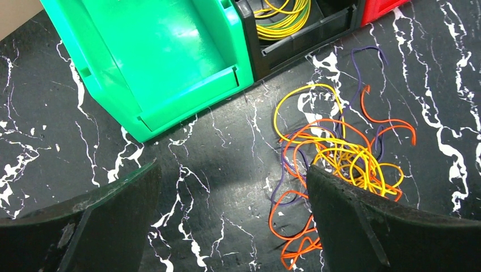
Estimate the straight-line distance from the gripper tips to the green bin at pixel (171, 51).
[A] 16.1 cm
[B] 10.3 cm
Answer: A
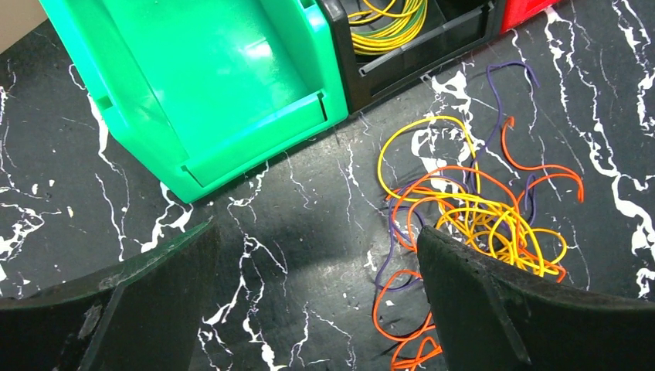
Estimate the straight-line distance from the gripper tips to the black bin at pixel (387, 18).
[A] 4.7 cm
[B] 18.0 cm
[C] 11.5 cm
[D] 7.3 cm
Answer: B
